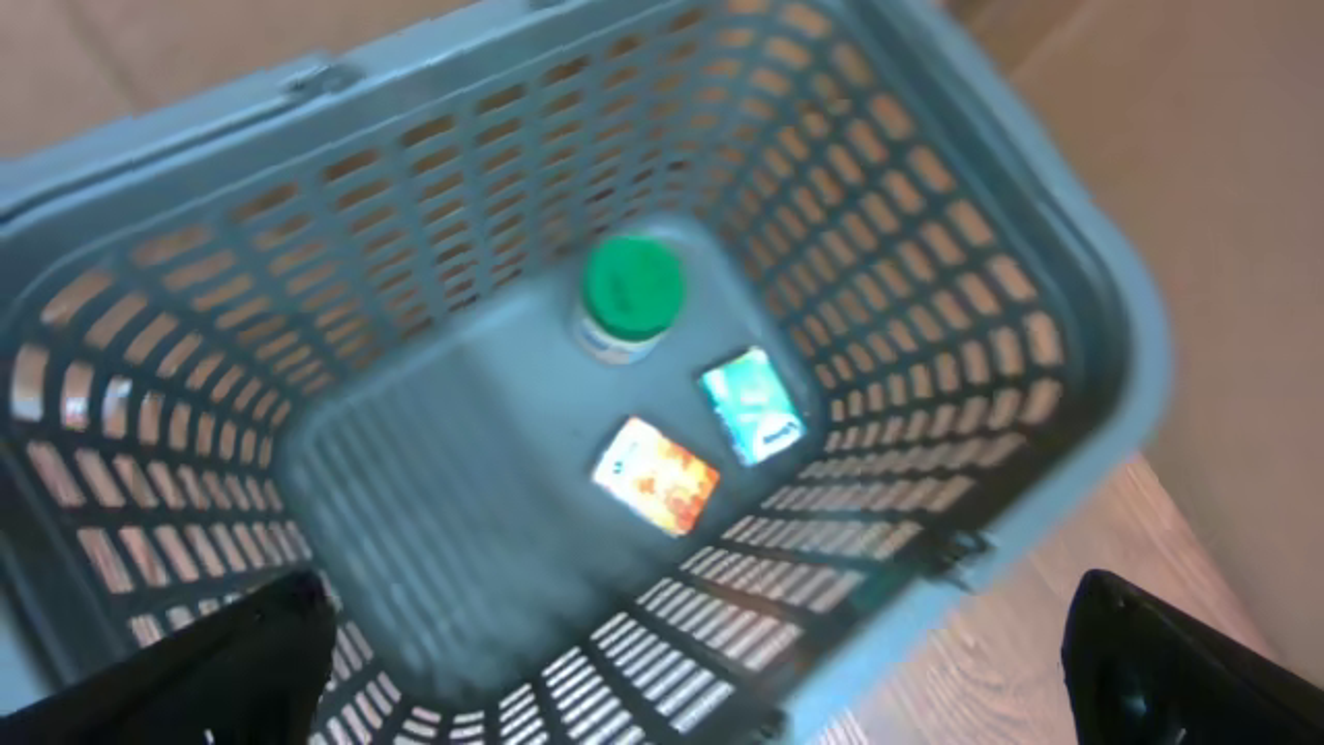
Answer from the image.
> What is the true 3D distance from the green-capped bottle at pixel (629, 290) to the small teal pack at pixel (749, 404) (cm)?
13 centimeters
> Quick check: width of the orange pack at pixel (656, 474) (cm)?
8 centimeters
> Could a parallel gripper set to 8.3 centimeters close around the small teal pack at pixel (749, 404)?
yes
